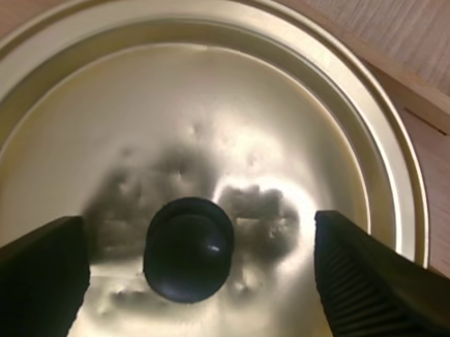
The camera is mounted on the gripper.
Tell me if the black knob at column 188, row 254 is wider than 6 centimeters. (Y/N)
N.
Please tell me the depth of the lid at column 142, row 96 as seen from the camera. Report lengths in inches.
5.2 inches.
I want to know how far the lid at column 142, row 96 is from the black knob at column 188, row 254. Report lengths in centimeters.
5.3 centimeters.
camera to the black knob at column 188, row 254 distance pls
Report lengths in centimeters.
11.7 centimeters.
